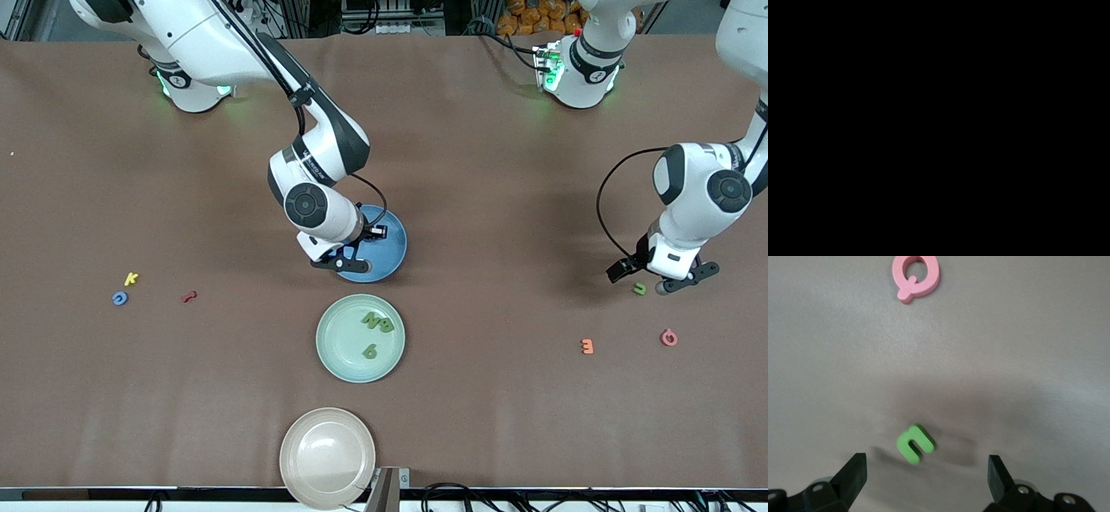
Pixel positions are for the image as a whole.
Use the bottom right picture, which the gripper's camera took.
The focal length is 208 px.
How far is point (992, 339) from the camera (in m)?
0.153
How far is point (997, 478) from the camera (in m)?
0.125
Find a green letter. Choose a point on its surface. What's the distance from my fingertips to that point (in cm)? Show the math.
Where the fingertips would meet: pixel (927, 464), depth ≈ 16.4 cm
Green letter: pixel (921, 436), depth ≈ 15.4 cm
Forward = object depth - fingertip depth = 15.4 - 16.4 = -1.0 cm
Right of the fingertips ≈ -0.4 cm
Down from the fingertips ≈ -2.5 cm
Straight-line distance = sqrt(forward^2 + right^2 + down^2) = sqrt((-1.0)^2 + (-0.4)^2 + (-2.5)^2) = 2.7 cm
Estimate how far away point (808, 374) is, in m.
0.159
